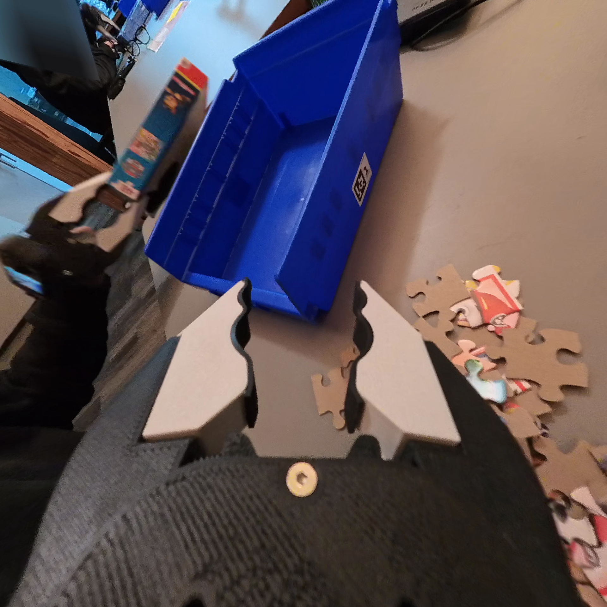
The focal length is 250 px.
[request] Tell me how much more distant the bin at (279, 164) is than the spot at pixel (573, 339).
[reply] 21.7 cm
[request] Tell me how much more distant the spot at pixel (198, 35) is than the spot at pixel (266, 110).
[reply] 36.2 cm
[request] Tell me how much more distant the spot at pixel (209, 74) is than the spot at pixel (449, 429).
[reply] 51.8 cm
